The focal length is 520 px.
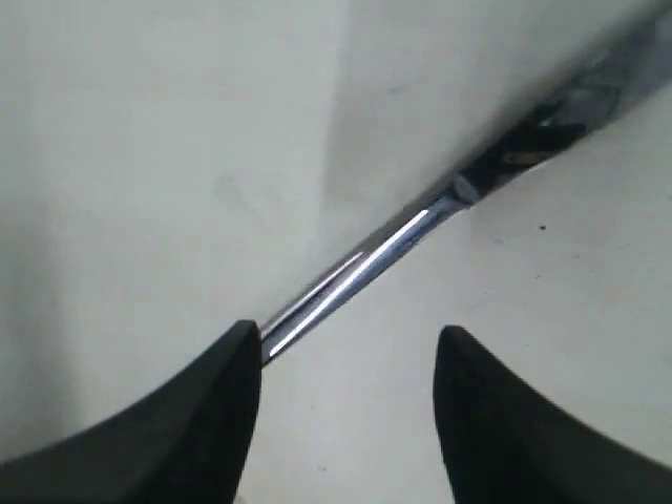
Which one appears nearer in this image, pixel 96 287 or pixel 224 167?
pixel 224 167

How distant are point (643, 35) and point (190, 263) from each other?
15.3cm

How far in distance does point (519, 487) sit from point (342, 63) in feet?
0.38

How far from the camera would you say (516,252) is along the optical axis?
15.9cm

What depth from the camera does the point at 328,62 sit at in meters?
0.15

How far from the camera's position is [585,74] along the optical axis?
0.14m

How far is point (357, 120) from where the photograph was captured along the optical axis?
0.502ft

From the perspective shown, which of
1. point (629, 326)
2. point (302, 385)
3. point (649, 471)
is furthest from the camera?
point (302, 385)

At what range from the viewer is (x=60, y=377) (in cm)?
22.6

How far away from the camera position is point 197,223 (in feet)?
0.59

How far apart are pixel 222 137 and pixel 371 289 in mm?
70

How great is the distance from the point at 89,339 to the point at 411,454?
13.7 cm

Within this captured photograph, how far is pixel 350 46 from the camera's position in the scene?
145mm

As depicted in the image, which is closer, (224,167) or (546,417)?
(546,417)

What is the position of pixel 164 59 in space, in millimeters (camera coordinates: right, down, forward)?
(-52, -52, 158)

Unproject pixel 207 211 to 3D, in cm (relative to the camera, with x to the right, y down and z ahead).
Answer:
(-4.3, -0.7, 17.6)

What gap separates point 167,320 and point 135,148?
0.07m

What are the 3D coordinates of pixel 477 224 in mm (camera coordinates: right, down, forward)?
(43, -2, 158)

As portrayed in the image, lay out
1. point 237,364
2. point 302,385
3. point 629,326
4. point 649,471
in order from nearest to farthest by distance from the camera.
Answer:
point 649,471, point 237,364, point 629,326, point 302,385

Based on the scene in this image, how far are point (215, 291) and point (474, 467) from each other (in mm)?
121

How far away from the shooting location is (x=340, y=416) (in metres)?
0.20

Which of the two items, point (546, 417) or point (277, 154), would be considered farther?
point (277, 154)

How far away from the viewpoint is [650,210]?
14.6cm
